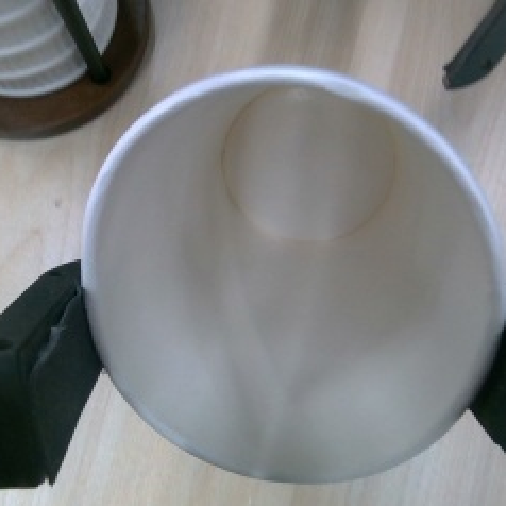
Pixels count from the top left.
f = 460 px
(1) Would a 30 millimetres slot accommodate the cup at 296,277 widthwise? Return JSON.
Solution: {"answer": false}
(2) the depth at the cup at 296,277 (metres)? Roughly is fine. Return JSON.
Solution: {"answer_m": 0.14}
